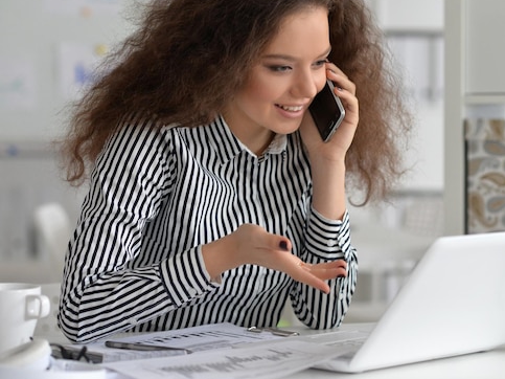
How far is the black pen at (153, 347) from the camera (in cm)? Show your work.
Opposite edges: (104, 343), (191, 351)
Real size across the view: about 12.6 cm
Size in the image = sqrt((191 - 104)^2 + (351 - 343)^2) = 87 px
Focal length: about 1920 px
Depth = focal length * real size / size in the image = 1920 * 12.6 / 87 = 278.1 cm
